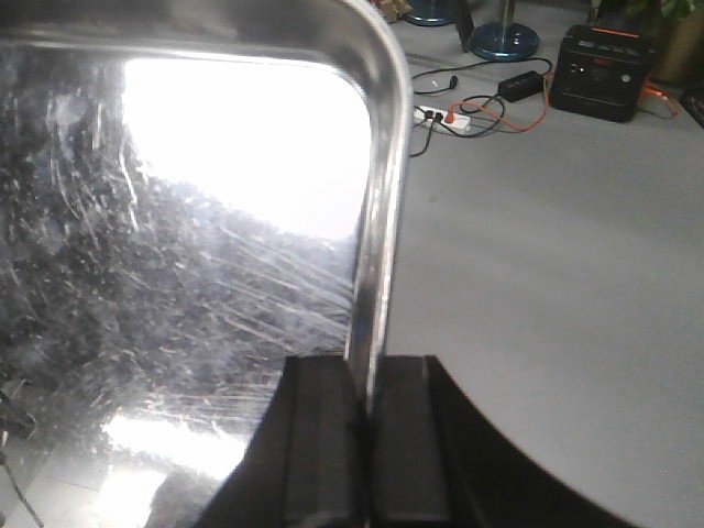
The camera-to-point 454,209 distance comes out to 176.2cm.
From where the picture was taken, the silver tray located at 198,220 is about 17.6cm away.
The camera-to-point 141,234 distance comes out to 18.2cm.
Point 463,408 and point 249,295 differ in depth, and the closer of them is point 463,408.
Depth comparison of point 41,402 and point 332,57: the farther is point 41,402.
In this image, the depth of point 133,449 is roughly 19.0cm.
